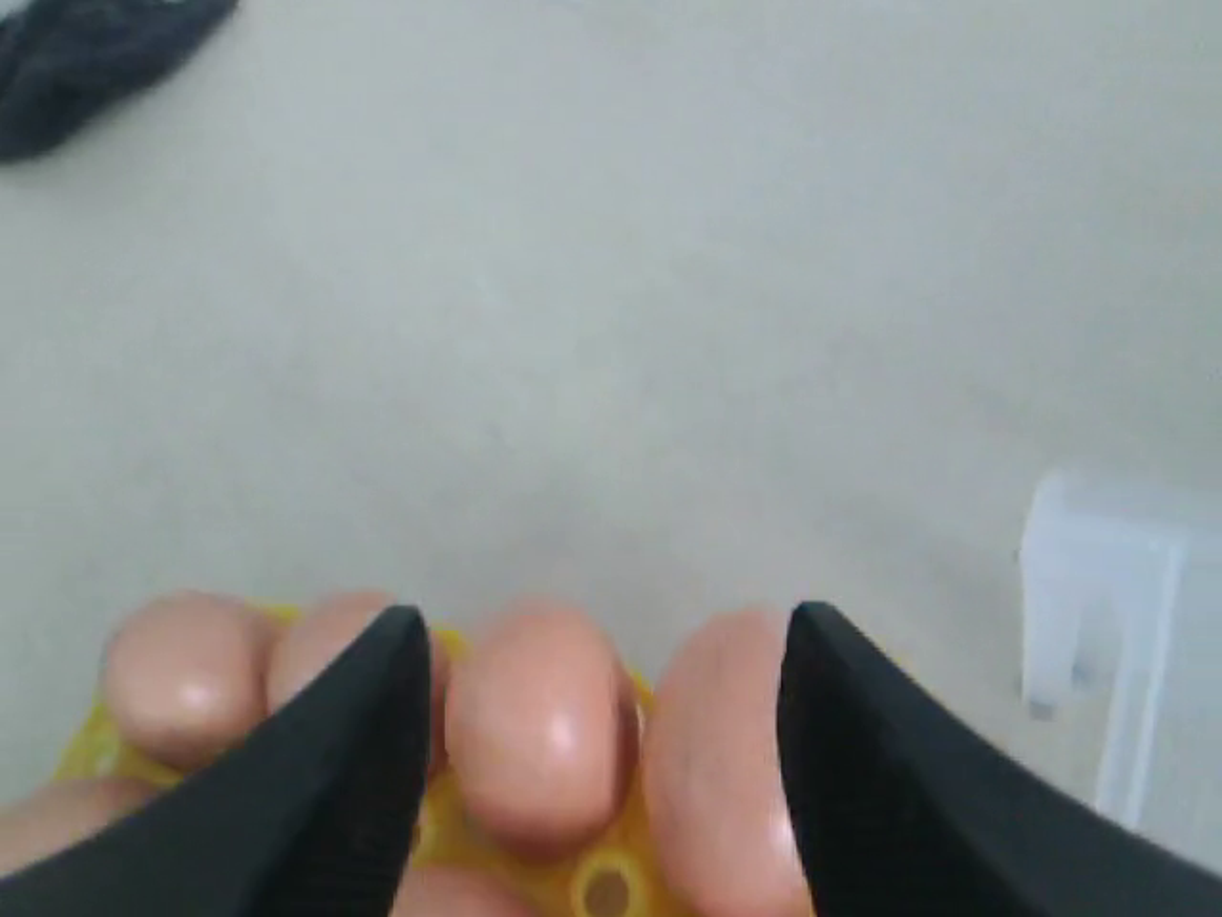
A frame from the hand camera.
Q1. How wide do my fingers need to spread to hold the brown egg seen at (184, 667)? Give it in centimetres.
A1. Approximately 4.0 centimetres

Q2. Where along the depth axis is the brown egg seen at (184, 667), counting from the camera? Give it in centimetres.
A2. Approximately 23.1 centimetres

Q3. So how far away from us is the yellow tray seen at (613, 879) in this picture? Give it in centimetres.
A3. Approximately 19.6 centimetres

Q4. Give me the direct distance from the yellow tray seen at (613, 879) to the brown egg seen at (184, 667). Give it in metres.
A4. Approximately 0.114 metres

